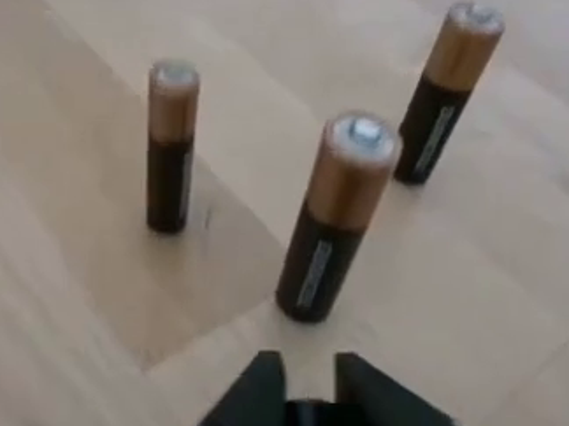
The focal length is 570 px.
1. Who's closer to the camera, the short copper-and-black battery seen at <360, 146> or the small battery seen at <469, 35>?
short copper-and-black battery
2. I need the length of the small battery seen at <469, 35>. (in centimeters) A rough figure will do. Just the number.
5
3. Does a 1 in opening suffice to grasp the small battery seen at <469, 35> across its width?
Yes.
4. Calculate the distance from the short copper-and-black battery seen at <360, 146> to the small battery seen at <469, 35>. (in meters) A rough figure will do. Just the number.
0.06
